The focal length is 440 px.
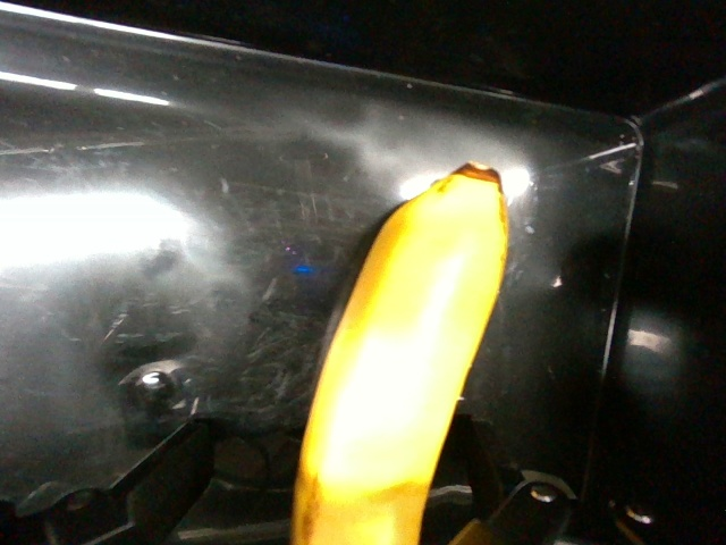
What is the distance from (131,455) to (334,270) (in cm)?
8.8

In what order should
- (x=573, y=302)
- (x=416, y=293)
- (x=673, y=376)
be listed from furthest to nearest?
(x=573, y=302)
(x=673, y=376)
(x=416, y=293)

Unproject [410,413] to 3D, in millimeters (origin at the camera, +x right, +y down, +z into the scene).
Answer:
(10, 33, 105)

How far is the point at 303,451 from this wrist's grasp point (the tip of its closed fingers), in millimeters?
54

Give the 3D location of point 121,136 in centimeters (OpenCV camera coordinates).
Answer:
(-7.5, -4.3, 13.4)

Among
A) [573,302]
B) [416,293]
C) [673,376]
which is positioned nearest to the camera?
[416,293]

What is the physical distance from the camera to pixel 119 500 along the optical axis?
0.333 feet

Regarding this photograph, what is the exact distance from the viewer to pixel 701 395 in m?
0.121

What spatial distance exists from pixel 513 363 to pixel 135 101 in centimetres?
14.8

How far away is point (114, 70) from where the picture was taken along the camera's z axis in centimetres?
13.2

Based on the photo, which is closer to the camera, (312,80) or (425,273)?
(425,273)

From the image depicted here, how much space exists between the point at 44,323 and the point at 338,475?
0.104 m

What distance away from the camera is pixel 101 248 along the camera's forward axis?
135 millimetres

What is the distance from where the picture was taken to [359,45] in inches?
5.09

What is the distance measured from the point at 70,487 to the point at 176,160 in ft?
0.358

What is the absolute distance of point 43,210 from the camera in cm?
13.3

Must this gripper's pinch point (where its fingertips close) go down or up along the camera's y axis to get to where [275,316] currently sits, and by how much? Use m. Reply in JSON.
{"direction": "up", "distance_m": 0.050}

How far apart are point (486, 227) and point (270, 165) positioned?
7.1 cm

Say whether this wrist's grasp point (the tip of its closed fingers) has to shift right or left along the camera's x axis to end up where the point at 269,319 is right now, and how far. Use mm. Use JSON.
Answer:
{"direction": "left", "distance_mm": 21}

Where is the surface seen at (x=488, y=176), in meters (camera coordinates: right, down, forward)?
(0.033, -0.027, 0.118)

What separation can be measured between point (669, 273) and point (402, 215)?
87 mm

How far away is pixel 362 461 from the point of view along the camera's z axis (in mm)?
104

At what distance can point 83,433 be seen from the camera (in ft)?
0.454

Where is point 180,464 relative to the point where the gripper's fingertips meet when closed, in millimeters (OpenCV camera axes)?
(-44, -8, -37)

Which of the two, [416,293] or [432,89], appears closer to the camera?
[416,293]

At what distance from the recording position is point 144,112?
0.134m
